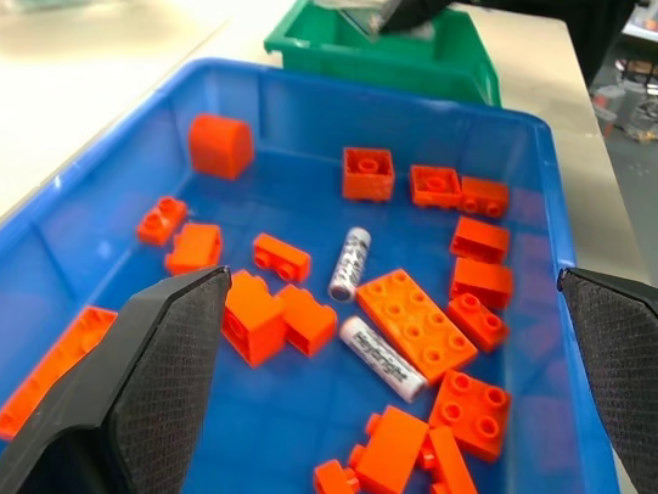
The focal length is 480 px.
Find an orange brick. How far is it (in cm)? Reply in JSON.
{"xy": [415, 324], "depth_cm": 22.8}
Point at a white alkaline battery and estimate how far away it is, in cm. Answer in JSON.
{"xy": [360, 338], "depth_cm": 22.2}
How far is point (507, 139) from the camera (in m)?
0.308
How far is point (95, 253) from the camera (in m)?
0.234
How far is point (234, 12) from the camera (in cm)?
56.7
